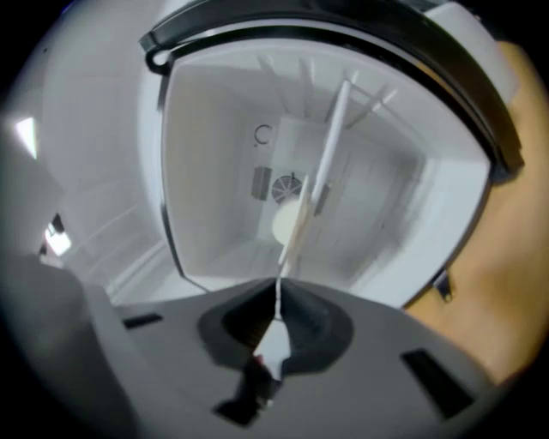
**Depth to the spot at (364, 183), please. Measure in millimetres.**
261 millimetres

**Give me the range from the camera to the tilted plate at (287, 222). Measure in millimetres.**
181 millimetres

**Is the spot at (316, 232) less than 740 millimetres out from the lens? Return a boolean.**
true

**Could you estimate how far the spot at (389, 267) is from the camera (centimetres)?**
19.5 centimetres

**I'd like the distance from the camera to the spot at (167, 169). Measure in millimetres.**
131 millimetres

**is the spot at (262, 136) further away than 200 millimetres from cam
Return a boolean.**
true

